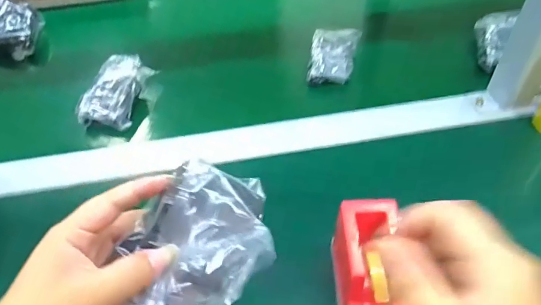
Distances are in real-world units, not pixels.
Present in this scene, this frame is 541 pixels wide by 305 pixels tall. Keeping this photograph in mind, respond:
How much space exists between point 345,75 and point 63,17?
1.721 ft

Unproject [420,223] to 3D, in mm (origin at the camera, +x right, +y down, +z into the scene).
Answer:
(74, 35, 207)

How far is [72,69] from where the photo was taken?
752 millimetres

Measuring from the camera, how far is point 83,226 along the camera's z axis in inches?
9.77

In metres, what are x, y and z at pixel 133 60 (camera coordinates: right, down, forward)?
(-0.193, -0.129, 0.593)

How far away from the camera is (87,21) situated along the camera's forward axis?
76.4 cm

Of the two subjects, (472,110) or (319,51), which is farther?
(319,51)

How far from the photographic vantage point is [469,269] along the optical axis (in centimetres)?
18.8

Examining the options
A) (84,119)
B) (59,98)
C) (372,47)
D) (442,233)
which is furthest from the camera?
(372,47)

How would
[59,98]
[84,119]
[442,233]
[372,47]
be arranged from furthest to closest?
[372,47] > [59,98] > [84,119] > [442,233]

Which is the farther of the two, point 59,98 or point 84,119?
point 59,98

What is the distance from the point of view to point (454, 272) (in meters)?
0.192

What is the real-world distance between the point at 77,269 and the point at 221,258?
8.2 centimetres

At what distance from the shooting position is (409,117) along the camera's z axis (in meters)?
0.576

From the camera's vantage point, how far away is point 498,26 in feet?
2.009

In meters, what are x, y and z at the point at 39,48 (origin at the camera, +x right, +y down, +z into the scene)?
(-0.401, -0.179, 0.728)

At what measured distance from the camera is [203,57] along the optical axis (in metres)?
0.639

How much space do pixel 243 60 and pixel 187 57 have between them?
0.086 meters

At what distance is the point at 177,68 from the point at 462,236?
1.725 feet

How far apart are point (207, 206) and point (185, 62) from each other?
417 mm

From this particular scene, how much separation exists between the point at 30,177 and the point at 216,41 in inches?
12.42

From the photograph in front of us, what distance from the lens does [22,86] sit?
0.747 metres

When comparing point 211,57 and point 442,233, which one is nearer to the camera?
point 442,233
